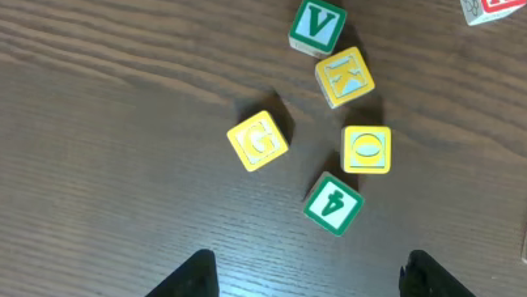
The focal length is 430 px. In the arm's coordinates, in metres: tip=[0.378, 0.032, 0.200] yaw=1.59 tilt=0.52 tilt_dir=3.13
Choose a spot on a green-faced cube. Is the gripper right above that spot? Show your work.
Green-faced cube: pixel (334, 202)
Spot straight below the gripper: (298, 191)
Offset right in the image ≈ 0.023 m
Offset up in the image ≈ -0.004 m
Image right, in the arm's axes = (cos(yaw), sin(yaw)) = (cos(1.59), sin(1.59)) = (-0.019, 1.000)
Image up, in the arm's axes = (-sin(yaw), cos(yaw)) = (-1.000, -0.019)
Move = offset right * image right + offset up * image up = 0.023 * (-0.019, 1.000) + (-0.004) * (-1.000, -0.019) = (0.004, 0.023) m
Target = tip + move = (0.378, 0.032) + (0.004, 0.023) = (0.382, 0.055) m
Distance to move = sqrt(0.004^2 + 0.023^2) = 0.023 m
Lined up (within 0.02 m)? 0.023 >= 0.02, so no
